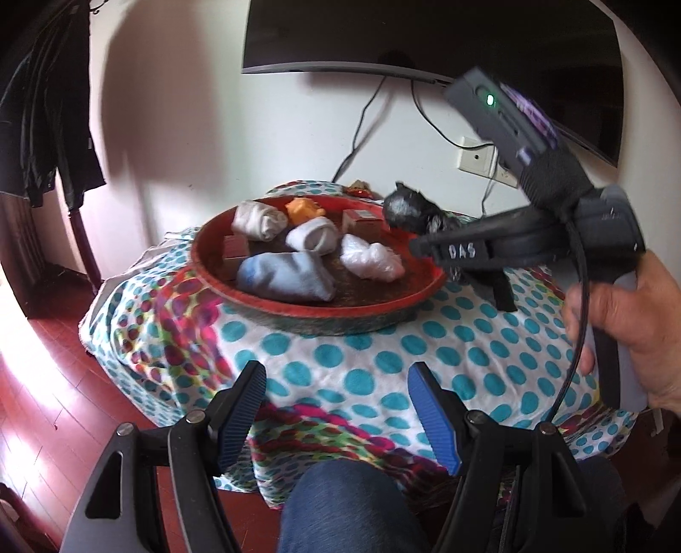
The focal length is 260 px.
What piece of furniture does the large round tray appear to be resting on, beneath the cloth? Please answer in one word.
Table
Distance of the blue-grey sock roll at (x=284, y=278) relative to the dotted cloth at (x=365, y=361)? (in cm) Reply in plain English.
The segment joining the dotted cloth at (x=365, y=361) and the blue-grey sock roll at (x=284, y=278) has a length of 10.6cm.
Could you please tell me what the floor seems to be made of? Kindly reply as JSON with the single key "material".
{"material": "wood"}
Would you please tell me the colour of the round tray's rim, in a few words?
Mostly red
